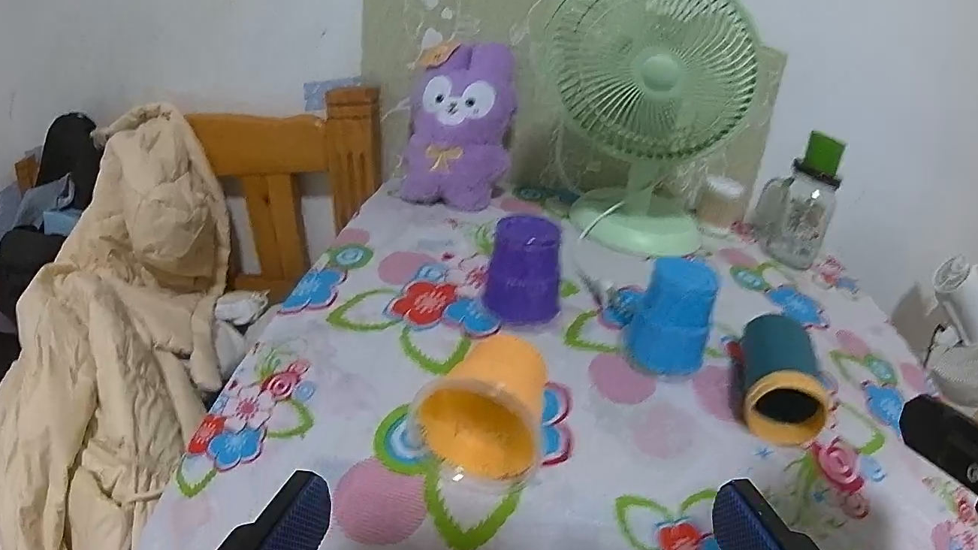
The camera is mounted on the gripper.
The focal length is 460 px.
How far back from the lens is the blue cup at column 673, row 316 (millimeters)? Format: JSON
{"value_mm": 325}
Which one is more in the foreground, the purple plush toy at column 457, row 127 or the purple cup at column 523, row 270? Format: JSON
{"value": "purple cup"}
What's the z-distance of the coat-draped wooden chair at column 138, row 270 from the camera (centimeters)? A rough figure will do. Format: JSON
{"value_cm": 48}
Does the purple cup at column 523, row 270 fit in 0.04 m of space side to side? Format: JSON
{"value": false}
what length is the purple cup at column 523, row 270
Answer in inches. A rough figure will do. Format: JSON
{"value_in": 4}
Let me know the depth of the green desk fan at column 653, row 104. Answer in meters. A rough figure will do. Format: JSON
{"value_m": 0.38}
